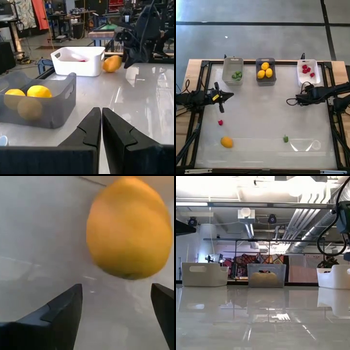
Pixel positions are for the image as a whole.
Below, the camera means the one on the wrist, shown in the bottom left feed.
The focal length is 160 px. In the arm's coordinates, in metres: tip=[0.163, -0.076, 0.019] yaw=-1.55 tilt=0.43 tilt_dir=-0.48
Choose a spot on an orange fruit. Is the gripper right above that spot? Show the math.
Orange fruit: pixel (129, 227)
Where the gripper would land: (110, 285)
Offset right in the image ≈ 0.000 m
Offset up in the image ≈ 0.039 m
Image right, in the arm's axes = (cos(yaw), sin(yaw)) = (cos(-1.55), sin(-1.55)) = (0.021, -1.000)
Image up, in the arm's axes = (-sin(yaw), cos(yaw)) = (1.000, 0.021)
Move = offset right * image right + offset up * image up = 0.000 * (0.021, -1.000) + 0.039 * (1.000, 0.021) = (0.039, 0.001) m
Goal = tip + move = (0.163, -0.076) + (0.039, 0.001) = (0.202, -0.075) m
Distance to move = sqrt(0.039^2 + 0.001^2) = 0.039 m
Lined up (within 0.02 m)? 0.039 >= 0.02, so no
